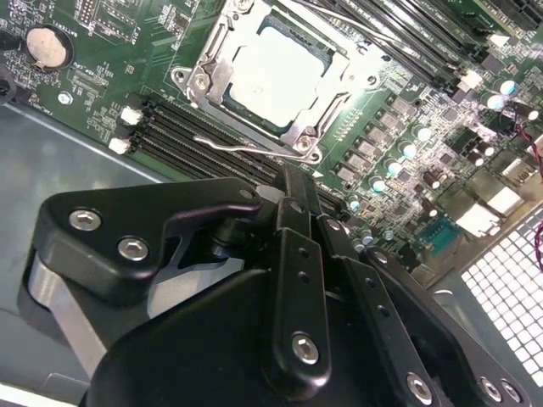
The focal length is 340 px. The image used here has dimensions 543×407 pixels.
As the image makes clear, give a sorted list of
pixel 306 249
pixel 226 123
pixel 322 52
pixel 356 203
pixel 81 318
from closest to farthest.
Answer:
pixel 81 318
pixel 306 249
pixel 322 52
pixel 226 123
pixel 356 203

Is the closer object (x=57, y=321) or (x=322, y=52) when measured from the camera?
(x=57, y=321)

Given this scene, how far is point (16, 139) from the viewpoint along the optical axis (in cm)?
20.1

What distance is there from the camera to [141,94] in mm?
185

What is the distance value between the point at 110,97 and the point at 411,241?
0.23 metres

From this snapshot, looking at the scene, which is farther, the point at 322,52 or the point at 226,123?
the point at 226,123

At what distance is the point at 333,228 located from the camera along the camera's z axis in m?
0.12

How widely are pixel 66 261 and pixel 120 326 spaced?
1.7 centimetres

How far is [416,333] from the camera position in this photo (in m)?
0.10

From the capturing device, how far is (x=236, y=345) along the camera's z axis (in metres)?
0.07

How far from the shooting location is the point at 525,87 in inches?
7.75

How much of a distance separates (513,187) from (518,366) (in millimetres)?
103

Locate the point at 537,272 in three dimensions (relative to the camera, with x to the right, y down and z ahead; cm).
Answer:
(14.5, 3.8, 18.0)

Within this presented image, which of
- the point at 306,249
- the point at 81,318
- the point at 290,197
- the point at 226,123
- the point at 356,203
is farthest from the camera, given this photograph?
the point at 356,203

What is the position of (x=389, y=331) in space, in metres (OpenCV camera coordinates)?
(0.028, 0.030, 0.077)

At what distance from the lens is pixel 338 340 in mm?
77

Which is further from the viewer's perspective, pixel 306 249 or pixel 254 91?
pixel 254 91

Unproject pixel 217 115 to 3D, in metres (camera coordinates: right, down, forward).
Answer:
(-0.032, -0.052, 0.203)

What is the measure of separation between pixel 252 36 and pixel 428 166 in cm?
13.9

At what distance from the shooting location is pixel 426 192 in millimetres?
232

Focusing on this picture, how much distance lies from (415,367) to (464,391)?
0.77 inches

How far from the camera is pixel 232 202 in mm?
104

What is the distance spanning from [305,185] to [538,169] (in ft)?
0.53
